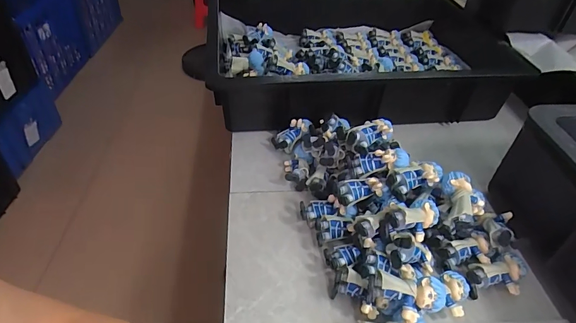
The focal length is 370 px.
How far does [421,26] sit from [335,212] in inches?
20.61

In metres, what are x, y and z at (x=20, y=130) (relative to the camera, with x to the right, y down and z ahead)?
(-1.111, -0.130, 1.553)

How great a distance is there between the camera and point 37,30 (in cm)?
192.4

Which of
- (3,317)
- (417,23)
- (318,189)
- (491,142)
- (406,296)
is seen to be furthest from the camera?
(417,23)

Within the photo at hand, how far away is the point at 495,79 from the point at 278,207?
0.34m

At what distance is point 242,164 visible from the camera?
0.48m

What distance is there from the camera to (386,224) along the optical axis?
338 millimetres

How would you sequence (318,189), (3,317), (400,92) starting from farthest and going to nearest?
(400,92), (318,189), (3,317)

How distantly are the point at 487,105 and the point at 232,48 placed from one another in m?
0.43

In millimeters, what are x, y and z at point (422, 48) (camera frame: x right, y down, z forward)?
(249, -209, 694)

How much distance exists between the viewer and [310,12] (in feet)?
2.33

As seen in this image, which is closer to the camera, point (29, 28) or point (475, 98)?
point (475, 98)

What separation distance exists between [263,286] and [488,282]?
211mm

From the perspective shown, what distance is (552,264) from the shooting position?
0.36 m

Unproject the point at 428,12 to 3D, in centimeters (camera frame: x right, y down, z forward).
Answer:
(28.0, -29.7, 74.4)

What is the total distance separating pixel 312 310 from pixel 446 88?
34.4cm

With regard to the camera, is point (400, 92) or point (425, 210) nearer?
point (425, 210)

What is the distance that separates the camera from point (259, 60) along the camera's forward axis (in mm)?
586

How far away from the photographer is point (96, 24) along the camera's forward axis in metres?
2.36

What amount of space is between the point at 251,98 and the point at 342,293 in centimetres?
27.2

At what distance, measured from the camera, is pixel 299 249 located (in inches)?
15.28

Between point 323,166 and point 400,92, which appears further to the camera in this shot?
point 400,92

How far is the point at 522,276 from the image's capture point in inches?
14.13
